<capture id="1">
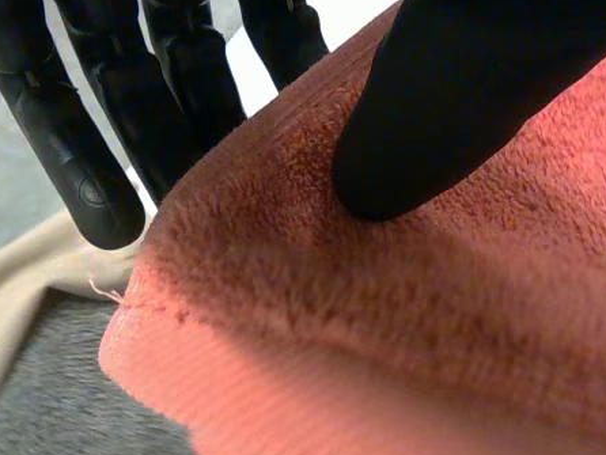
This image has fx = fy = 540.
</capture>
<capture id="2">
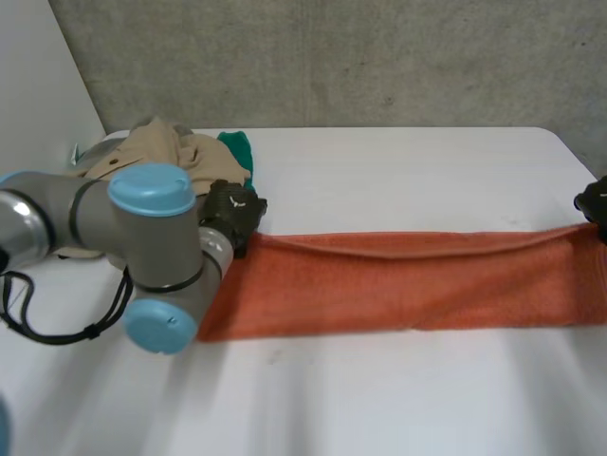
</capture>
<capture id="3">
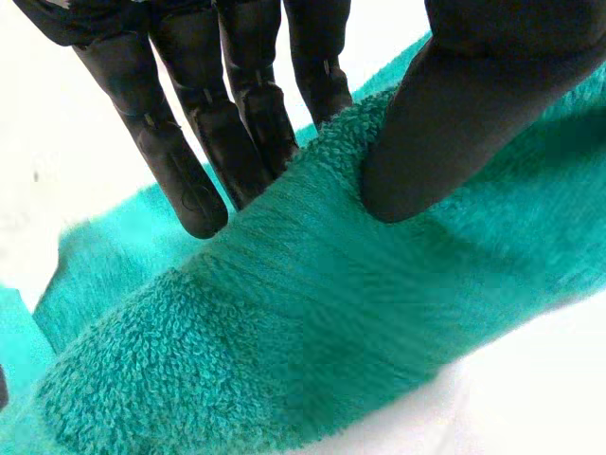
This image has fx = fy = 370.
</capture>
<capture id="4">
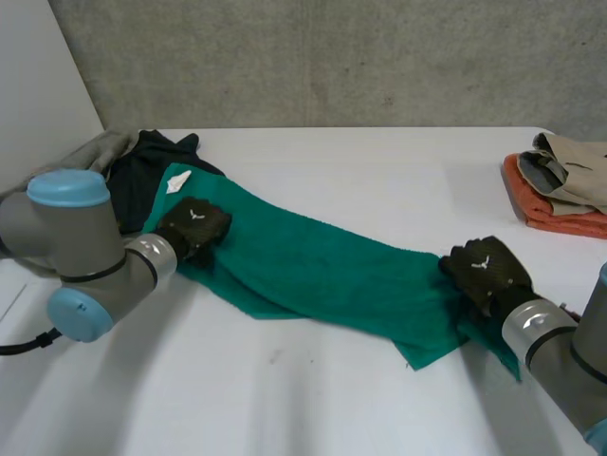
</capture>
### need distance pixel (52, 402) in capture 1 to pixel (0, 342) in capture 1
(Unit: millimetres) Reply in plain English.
roughly 29 millimetres

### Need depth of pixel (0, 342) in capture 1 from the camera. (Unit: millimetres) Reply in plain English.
I'd estimate 173 millimetres.

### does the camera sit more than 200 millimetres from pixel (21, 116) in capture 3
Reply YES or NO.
YES.

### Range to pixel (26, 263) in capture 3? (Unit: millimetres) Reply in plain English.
About 487 millimetres.

